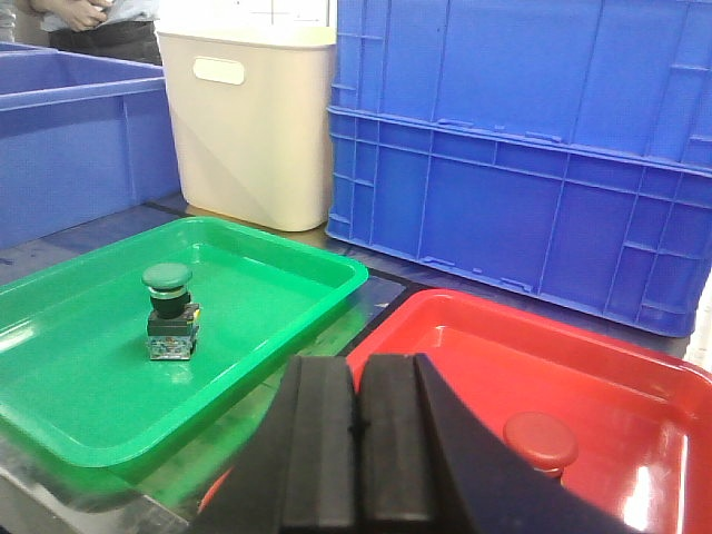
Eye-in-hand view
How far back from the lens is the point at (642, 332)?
52.6 cm
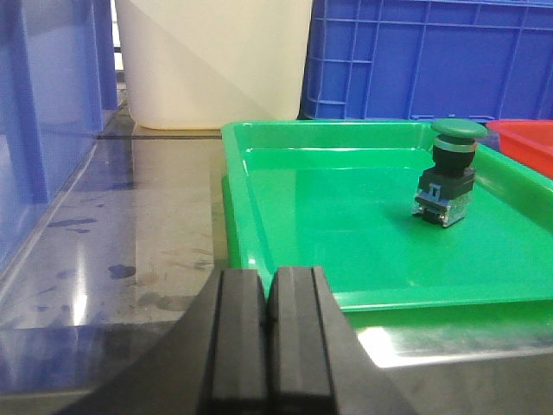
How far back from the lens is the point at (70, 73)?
38.3 cm
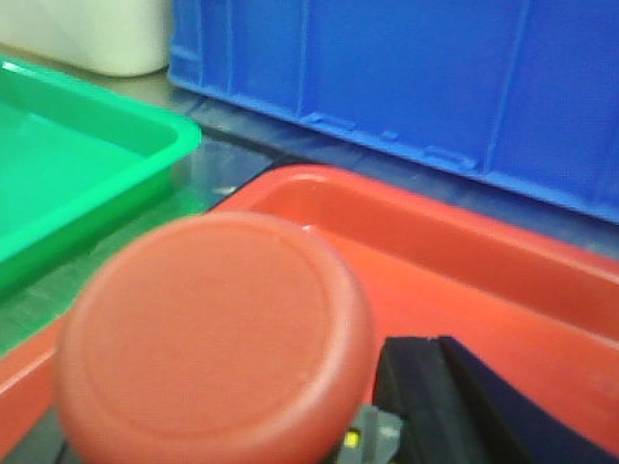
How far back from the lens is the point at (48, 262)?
31.4 cm
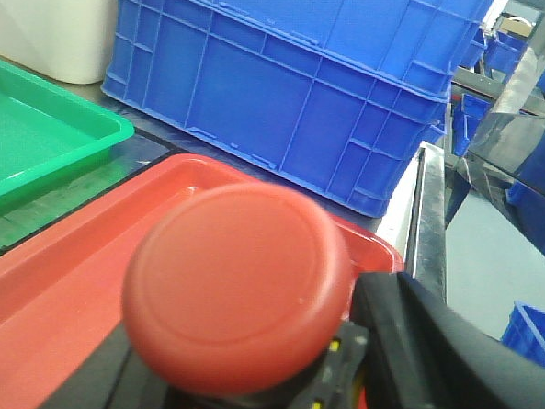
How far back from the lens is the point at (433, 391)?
8.0 cm
